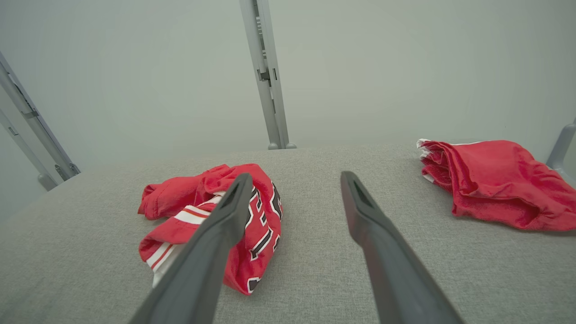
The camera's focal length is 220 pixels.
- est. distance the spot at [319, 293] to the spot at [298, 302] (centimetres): 2.2
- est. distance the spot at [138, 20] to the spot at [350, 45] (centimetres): 66.1
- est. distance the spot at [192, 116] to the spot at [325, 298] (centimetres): 79.1
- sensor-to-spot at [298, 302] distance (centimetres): 21.3
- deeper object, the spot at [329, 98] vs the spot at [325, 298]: spot at [329, 98]
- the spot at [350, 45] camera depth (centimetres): 62.5
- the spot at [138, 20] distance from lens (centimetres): 67.7
